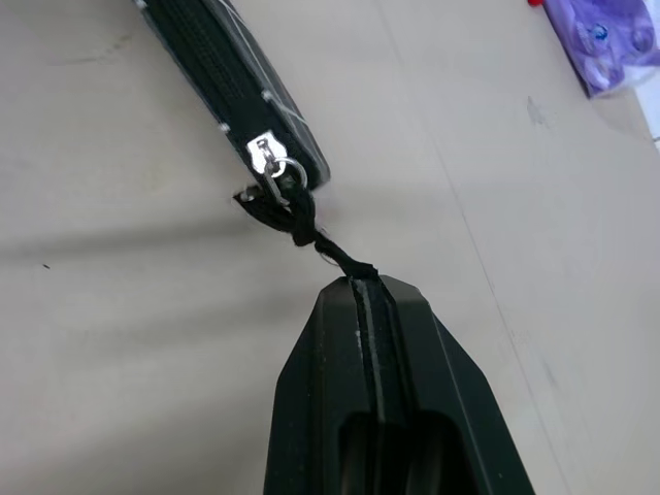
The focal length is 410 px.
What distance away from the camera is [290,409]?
6.1 cm

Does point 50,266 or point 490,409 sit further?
point 50,266

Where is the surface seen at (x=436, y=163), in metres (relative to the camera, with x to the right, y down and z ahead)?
(0.082, -0.061, 0.297)

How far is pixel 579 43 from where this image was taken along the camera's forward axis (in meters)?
0.431

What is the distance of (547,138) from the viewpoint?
389mm

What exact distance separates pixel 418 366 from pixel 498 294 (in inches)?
10.21

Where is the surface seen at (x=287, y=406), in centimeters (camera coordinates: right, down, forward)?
(-0.6, 2.4, 6.2)

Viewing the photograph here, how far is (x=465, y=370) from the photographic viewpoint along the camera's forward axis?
0.065m

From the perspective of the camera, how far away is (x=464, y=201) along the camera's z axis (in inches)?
11.88

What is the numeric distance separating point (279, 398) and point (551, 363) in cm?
31.1

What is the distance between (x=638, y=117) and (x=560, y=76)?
6.68 inches

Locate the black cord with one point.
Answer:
(322,245)

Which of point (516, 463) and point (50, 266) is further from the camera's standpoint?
point (50, 266)

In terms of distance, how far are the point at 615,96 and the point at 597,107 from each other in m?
0.047

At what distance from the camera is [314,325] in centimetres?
7.5

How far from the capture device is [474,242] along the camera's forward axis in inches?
11.66

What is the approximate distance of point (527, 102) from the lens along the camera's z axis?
1.263ft
